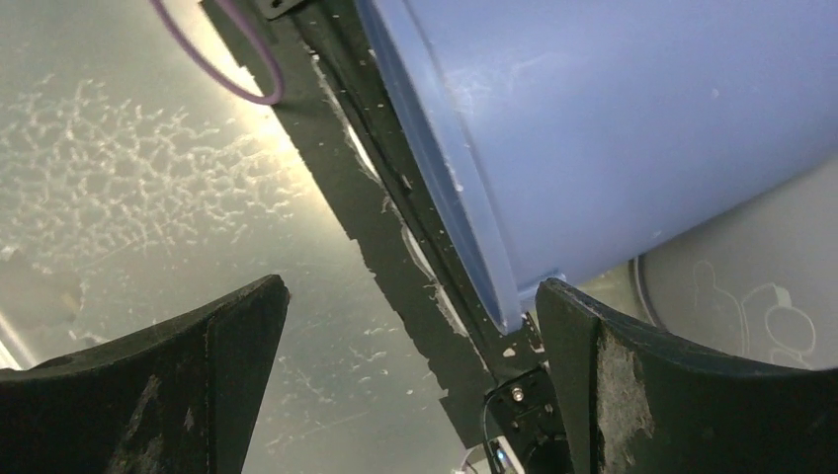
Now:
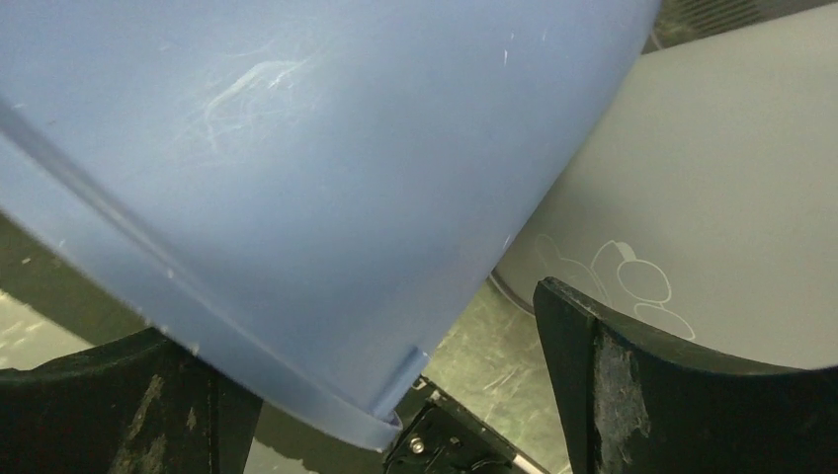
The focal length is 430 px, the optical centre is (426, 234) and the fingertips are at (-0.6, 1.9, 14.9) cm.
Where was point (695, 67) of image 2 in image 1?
out of view
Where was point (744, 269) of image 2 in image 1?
out of view
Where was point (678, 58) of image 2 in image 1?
out of view
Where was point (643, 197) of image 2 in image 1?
[821, 252]
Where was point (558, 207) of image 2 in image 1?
[729, 238]
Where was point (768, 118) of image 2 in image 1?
out of view
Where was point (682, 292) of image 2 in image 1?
[826, 349]
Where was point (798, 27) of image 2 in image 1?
out of view
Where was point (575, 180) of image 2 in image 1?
[757, 216]
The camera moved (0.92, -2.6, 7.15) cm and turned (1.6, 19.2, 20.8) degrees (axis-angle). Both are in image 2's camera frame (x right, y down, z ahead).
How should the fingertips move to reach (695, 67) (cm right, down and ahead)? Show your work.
Same point in image 1: out of view, so can't triangulate
Depth ≈ 22.7 cm
Right of the camera ≈ 14.4 cm
Down from the camera ≈ -9.0 cm
Offset = (right, down, depth) - fingertips = (14.4, -9.0, 22.7) - (-0.6, 1.9, 14.9) = (15.0, -10.9, 7.8) cm
Between the fingers? no
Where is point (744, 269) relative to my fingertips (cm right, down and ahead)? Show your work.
Same point in image 1: out of view, so can't triangulate
Depth ≈ 18.4 cm
Right of the camera ≈ 13.8 cm
Down from the camera ≈ 1.5 cm
Offset = (right, down, depth) - fingertips = (13.8, 1.5, 18.4) - (-0.6, 1.9, 14.9) = (14.4, -0.4, 3.5) cm
Between the fingers? no
